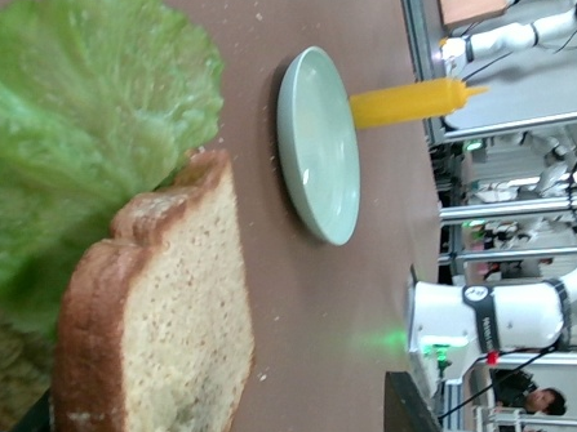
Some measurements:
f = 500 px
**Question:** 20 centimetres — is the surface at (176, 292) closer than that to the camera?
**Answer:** Yes

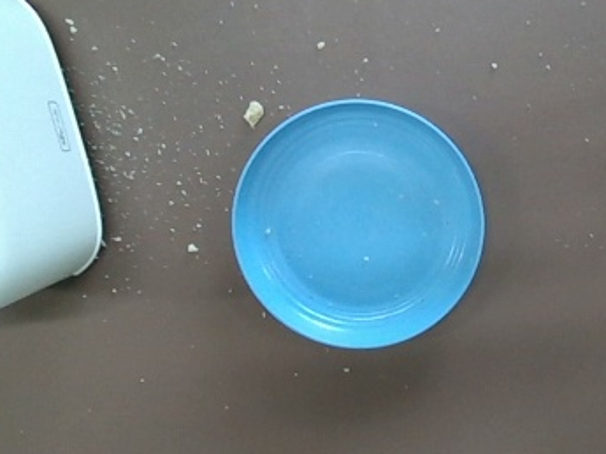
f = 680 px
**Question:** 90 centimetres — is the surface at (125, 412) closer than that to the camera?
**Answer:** Yes

